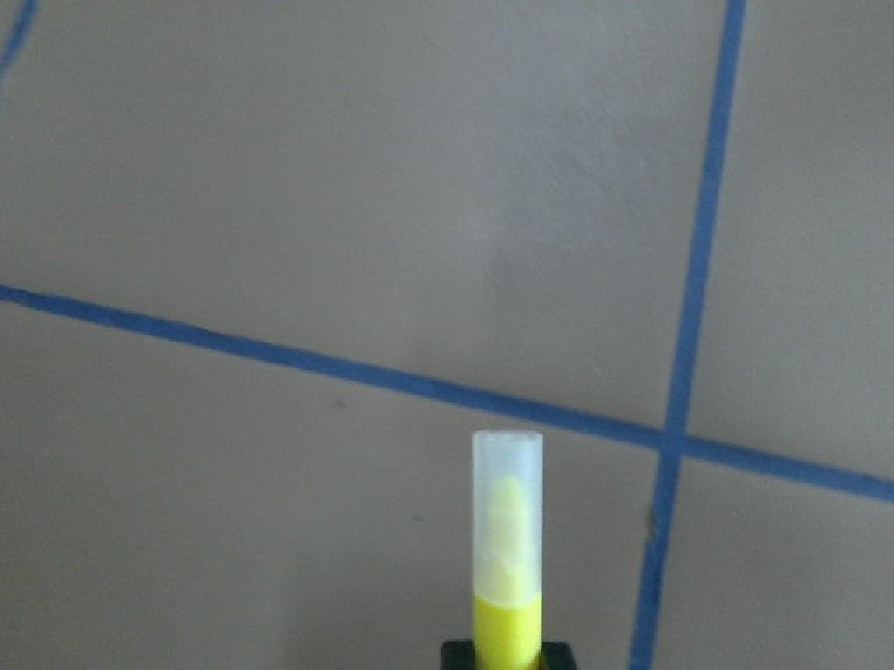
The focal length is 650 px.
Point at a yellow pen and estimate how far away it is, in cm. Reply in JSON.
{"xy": [507, 457], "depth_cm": 13.4}
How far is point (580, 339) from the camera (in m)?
0.319
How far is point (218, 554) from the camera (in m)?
0.309
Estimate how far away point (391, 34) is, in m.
0.363
